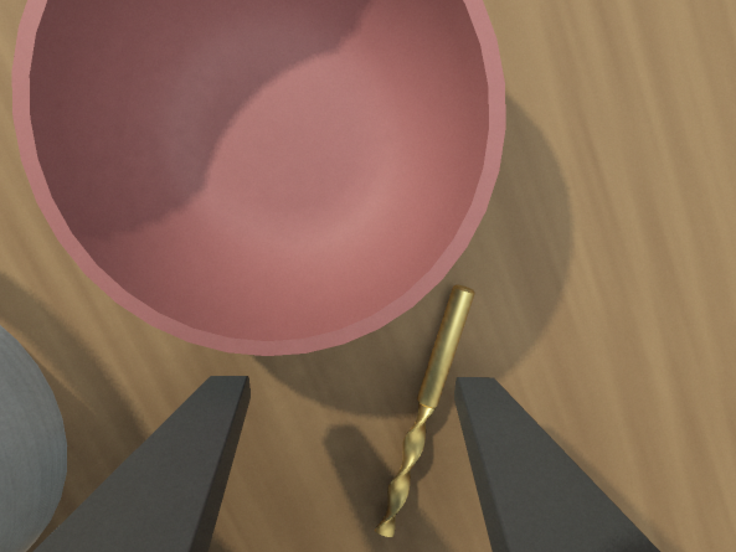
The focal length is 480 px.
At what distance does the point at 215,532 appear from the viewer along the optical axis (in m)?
0.131

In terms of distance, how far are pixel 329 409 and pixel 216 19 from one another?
0.313 ft

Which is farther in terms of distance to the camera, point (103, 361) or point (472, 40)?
point (103, 361)

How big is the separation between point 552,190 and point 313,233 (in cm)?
5.9

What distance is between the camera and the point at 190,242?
0.106 m

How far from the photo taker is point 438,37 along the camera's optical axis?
91 millimetres

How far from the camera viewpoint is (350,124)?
0.108 m

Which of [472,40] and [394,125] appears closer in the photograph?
[472,40]

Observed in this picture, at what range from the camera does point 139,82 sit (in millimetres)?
100

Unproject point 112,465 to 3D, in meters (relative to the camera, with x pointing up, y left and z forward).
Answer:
(-0.050, 0.068, 0.126)

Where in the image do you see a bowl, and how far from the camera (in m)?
[261, 144], 0.108 m

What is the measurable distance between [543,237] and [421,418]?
0.178 feet

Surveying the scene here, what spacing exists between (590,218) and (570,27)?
0.044m

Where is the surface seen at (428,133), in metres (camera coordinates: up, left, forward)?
(0.030, -0.013, 0.101)

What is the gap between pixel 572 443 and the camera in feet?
0.419

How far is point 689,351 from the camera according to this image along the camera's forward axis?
0.406 feet

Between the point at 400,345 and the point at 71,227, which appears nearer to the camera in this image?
the point at 71,227

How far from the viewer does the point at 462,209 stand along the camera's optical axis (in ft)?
0.295
